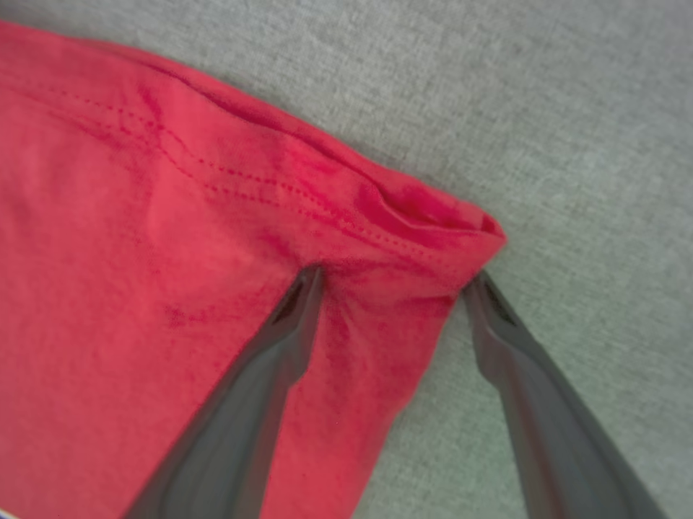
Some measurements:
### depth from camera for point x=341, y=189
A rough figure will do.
10cm

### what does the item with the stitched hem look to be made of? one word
fabric

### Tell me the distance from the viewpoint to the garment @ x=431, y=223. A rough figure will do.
10cm

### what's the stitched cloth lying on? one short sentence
The stitched cloth is lying on a grey, speckled surface.

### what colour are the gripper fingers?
dark grey

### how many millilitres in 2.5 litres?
2500 millilitres

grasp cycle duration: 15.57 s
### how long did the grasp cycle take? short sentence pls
The grasp cycle took 15.57 s.

